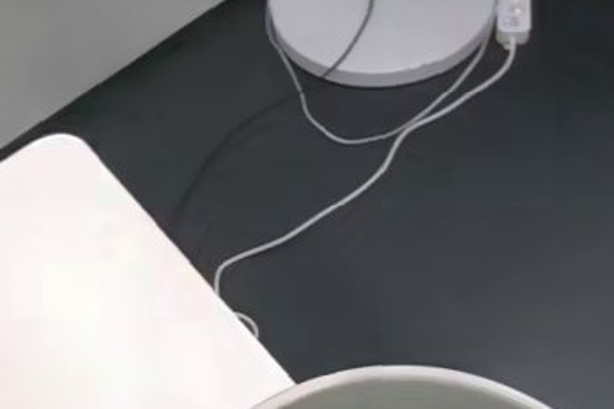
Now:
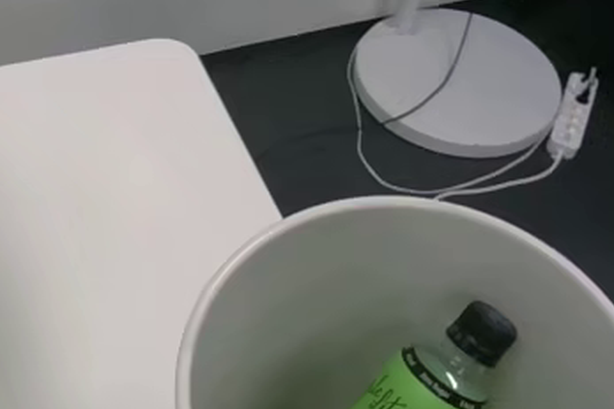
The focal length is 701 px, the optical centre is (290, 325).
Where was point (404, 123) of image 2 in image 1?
[343, 68]
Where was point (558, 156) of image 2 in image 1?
[512, 45]
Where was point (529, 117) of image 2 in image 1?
[469, 14]
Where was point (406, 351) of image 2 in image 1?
out of view
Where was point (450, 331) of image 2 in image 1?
out of view
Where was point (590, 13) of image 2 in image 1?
out of view
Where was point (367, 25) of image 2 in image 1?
out of view
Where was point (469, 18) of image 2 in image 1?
out of view
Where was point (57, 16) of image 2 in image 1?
out of view
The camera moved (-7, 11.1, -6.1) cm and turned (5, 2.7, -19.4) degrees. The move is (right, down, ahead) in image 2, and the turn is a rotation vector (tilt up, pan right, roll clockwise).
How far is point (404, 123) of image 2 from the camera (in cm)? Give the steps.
In image 1: (343, 68)
Lens distortion: small
Without the rotation = (343, 68) rotated by (-5, -2.7, 19.4) degrees = (379, 161)
Disparity in y = 161 - 123 = 38 px
Pixels from centre = 161 - 325 = -164 px
Depth = (focal length * move down - pixels from centre * move ahead) / disparity = (701 * 11.1 - (-164) * (-6.1)) / 38 = (7781.1 - 1000.4) / 38 = 6780.7 / 38 = 178.4 cm
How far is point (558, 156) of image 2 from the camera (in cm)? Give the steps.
In image 1: (512, 45)
Lens distortion: small
Without the rotation = (512, 45) rotated by (-5, -2.7, 19.4) degrees = (538, 196)
Disparity in y = 196 - 156 = 40 px
Pixels from centre = 196 - 325 = -129 px
Depth = (focal length * move down - pixels from centre * move ahead) / disparity = (701 * 11.1 - (-129) * (-6.1)) / 40 = (7781.1 - 786.9) / 40 = 6994.2 / 40 = 174.9 cm
